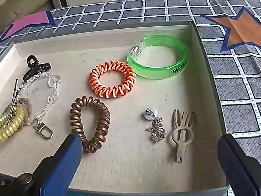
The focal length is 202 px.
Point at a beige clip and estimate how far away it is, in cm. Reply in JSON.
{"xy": [182, 132], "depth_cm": 18.0}
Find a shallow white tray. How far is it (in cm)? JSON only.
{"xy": [207, 73], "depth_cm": 19.5}
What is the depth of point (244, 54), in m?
0.253
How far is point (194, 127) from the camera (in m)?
0.183
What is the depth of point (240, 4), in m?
0.360
